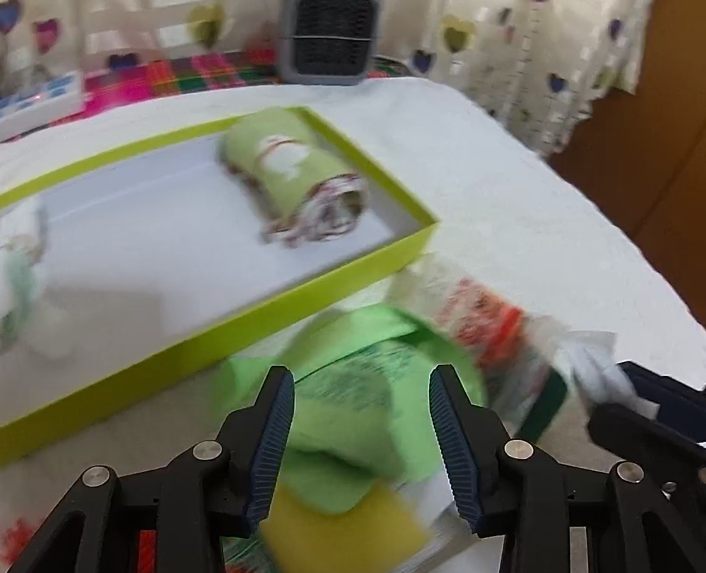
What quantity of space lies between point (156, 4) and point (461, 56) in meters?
0.543

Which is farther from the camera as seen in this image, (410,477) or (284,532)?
(410,477)

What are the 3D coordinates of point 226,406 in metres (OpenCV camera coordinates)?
(-0.055, 0.052, 0.157)

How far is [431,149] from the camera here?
346mm

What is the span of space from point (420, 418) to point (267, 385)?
2.58 inches

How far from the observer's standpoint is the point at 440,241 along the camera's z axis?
264 millimetres

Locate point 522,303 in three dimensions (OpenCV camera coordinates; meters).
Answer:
(0.114, 0.012, 0.244)

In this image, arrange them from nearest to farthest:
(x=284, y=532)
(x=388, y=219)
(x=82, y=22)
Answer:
(x=284, y=532)
(x=388, y=219)
(x=82, y=22)

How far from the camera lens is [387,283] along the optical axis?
0.748ft

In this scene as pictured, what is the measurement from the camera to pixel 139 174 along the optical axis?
0.736 feet

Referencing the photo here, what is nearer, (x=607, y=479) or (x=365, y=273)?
(x=607, y=479)

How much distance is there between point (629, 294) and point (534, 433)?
0.692ft

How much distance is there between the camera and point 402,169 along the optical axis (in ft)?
1.025

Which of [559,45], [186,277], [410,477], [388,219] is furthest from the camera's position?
[559,45]

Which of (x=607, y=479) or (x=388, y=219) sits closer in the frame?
(x=607, y=479)

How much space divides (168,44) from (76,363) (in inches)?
17.53

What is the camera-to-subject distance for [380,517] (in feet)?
0.380

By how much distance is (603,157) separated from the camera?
0.838 metres

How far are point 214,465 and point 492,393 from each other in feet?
0.404

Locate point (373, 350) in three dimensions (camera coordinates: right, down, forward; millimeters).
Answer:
(9, 27, 163)

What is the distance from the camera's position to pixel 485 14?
1.826 ft

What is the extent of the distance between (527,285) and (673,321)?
0.181m

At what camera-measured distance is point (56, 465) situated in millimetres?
122
